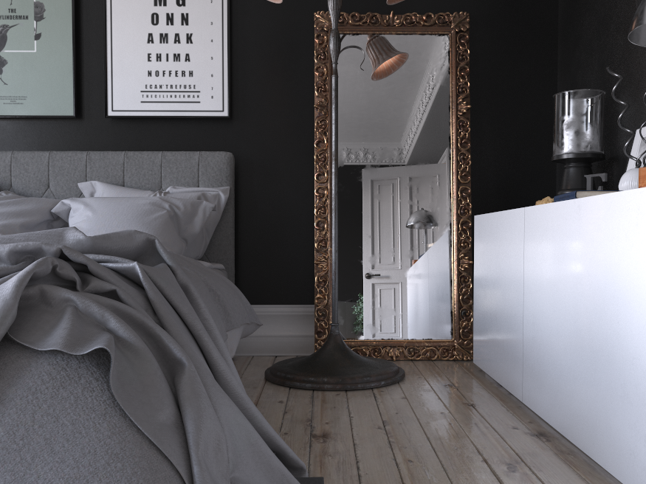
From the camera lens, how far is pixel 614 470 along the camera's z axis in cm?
189

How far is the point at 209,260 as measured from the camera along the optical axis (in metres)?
4.06

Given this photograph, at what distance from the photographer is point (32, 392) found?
4.68ft

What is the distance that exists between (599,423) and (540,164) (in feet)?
8.32

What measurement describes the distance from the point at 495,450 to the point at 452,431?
250 millimetres

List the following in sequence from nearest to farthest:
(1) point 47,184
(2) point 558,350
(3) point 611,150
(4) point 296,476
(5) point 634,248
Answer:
(5) point 634,248, (4) point 296,476, (2) point 558,350, (3) point 611,150, (1) point 47,184

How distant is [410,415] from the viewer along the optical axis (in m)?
2.74

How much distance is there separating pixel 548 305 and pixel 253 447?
4.32 feet

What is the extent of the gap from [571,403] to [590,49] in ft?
7.61

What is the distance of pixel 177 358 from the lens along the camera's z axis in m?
1.63

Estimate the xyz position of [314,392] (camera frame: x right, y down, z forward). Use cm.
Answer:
(-4, 74, 319)

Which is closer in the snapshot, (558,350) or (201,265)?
(558,350)

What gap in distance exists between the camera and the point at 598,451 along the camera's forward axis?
2003mm

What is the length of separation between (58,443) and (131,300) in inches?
17.6

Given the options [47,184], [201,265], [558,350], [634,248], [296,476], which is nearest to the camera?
[634,248]

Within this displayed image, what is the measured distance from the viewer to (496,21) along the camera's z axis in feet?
13.9

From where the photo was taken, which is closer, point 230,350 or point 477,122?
point 230,350

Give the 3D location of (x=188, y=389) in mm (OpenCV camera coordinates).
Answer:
(-324, 355, 1571)

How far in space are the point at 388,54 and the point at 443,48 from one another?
1.15 ft

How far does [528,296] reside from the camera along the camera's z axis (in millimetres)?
2715

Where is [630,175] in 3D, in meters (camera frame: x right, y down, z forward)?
(1.16, -0.25, 2.46)

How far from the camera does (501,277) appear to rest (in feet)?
10.2
